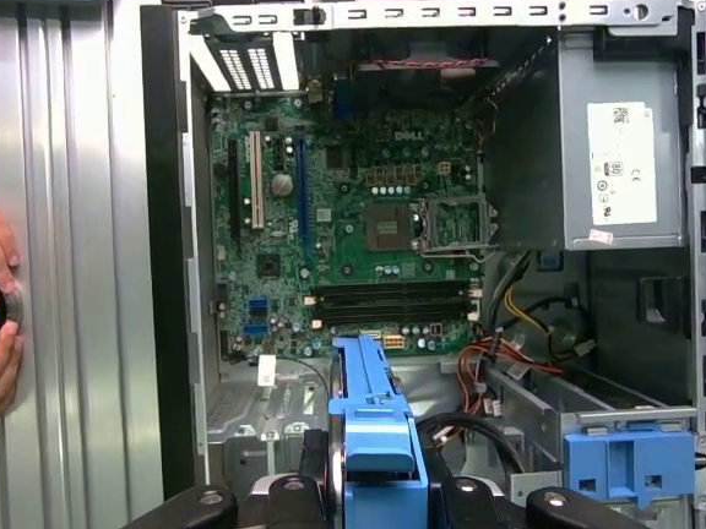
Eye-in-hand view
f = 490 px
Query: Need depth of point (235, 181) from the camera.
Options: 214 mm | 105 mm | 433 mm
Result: 433 mm
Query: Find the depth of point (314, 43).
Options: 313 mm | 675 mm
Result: 313 mm
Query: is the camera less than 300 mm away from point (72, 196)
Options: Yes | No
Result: No
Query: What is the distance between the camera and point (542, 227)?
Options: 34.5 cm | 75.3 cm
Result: 34.5 cm
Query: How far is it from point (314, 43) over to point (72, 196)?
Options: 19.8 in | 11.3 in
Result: 11.3 in
